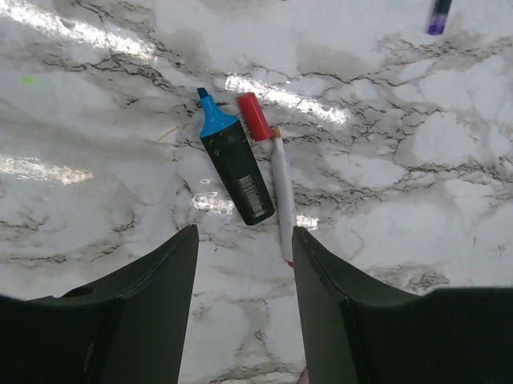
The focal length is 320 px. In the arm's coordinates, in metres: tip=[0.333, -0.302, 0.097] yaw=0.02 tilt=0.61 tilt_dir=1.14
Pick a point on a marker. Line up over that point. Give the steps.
Marker: pixel (236, 171)
Where the gripper would land: (216, 186)
Gap right in the image ≈ 0.011 m
Gap up in the image ≈ 0.014 m
Image right, in the arm's axes = (cos(yaw), sin(yaw)) = (cos(0.02), sin(0.02)) = (1.000, 0.020)
Image up, in the arm's axes = (-sin(yaw), cos(yaw)) = (-0.020, 1.000)
Move = gap right * image right + gap up * image up = 0.011 * (1.000, 0.020) + 0.014 * (-0.020, 1.000) = (0.011, 0.014) m
Target = tip + move = (0.333, -0.302) + (0.011, 0.014) = (0.344, -0.288) m
Distance to move = sqrt(0.011^2 + 0.014^2) = 0.018 m
Lined up before moving (within 0.02 m)? 0.018 < 0.02, so yes
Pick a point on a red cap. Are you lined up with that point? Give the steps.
Red cap: pixel (255, 127)
Where the gripper would land: (216, 186)
Gap right in the image ≈ 0.027 m
Gap up in the image ≈ 0.041 m
Image right, in the arm's axes = (cos(yaw), sin(yaw)) = (cos(0.02), sin(0.02)) = (1.000, 0.020)
Image up, in the arm's axes = (-sin(yaw), cos(yaw)) = (-0.020, 1.000)
Move = gap right * image right + gap up * image up = 0.027 * (1.000, 0.020) + 0.041 * (-0.020, 1.000) = (0.026, 0.042) m
Target = tip + move = (0.333, -0.302) + (0.026, 0.042) = (0.359, -0.260) m
Distance to move = sqrt(0.026^2 + 0.042^2) = 0.049 m
Lined up (within 0.02 m)? 0.049 >= 0.02, so no
